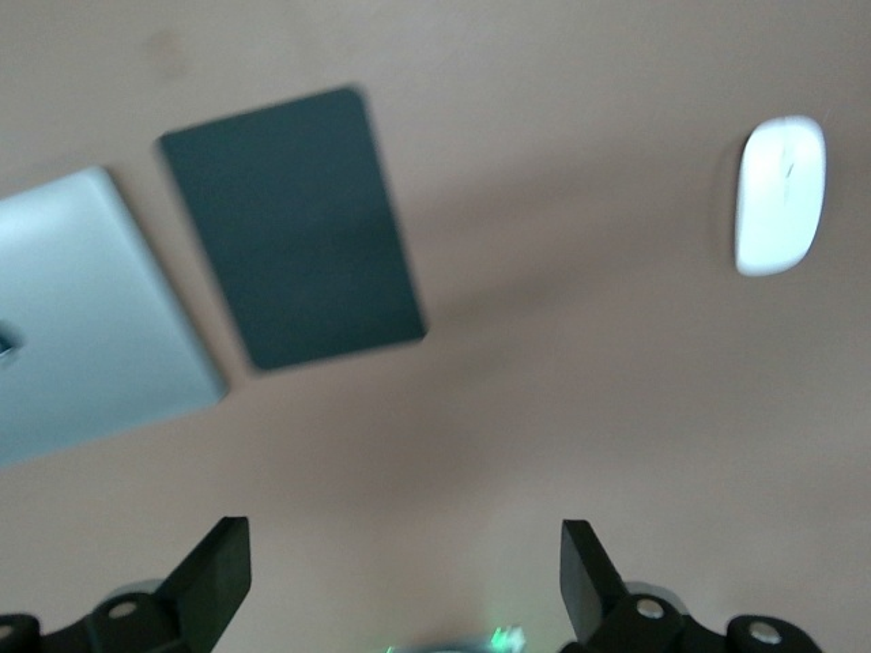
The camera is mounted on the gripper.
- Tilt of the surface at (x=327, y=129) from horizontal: 0°
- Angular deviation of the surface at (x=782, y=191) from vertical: 86°
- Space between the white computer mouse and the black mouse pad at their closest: 25.9 cm
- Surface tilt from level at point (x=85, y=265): 1°
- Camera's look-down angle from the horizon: 67°
